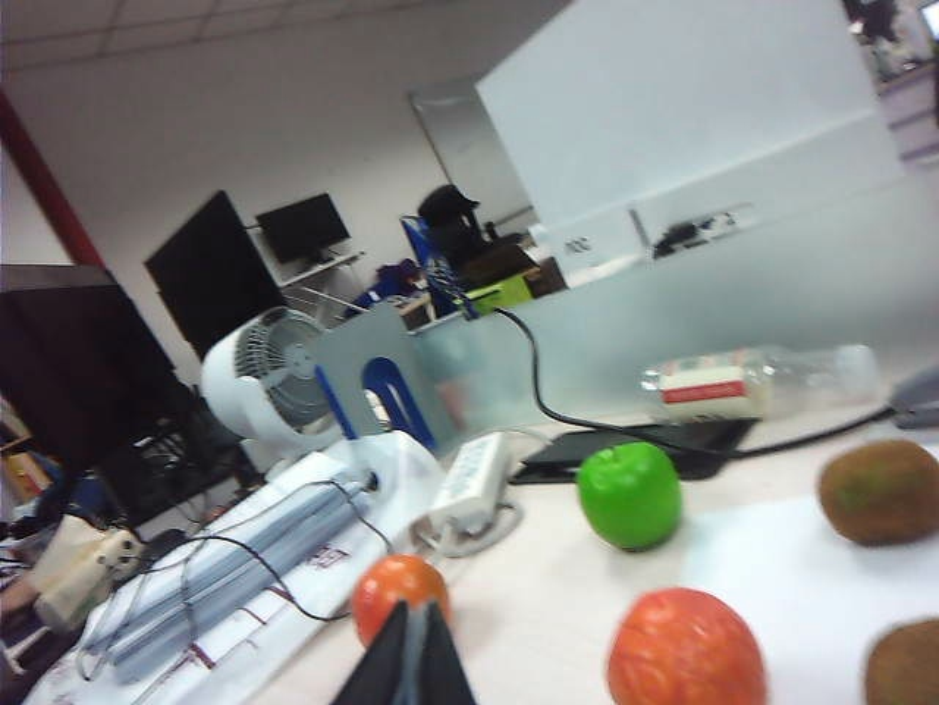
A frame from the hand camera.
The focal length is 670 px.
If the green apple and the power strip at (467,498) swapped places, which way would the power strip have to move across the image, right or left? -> right
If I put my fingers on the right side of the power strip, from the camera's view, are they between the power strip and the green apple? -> yes
